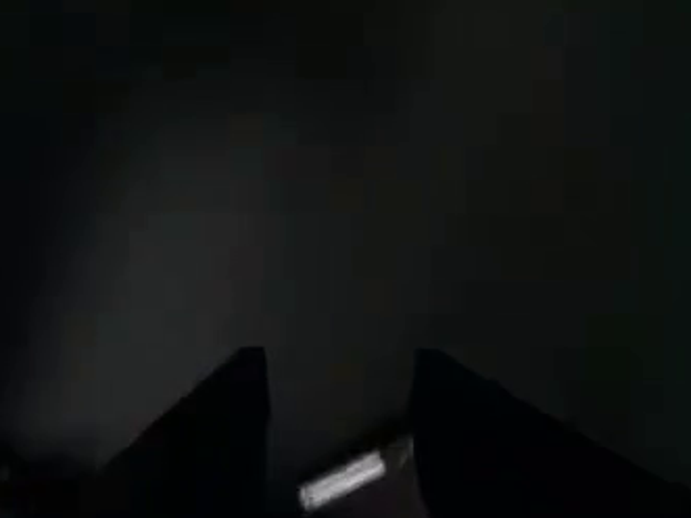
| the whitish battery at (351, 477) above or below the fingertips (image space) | below |
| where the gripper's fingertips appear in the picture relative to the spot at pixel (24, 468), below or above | above |
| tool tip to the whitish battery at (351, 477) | 13.6 centimetres |
